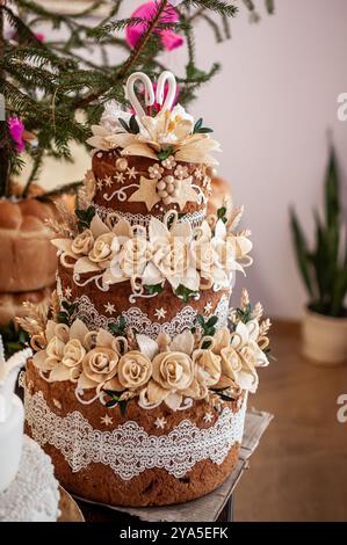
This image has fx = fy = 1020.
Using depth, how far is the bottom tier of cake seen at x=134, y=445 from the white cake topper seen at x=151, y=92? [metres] Roughly 0.48m.
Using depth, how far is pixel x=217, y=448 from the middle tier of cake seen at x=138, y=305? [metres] Roughly 0.24m.
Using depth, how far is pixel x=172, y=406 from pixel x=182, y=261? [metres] Roughly 0.19m.
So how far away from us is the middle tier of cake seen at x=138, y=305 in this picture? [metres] 1.37m.
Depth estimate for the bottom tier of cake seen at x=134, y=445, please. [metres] Somewhere near 1.38m.
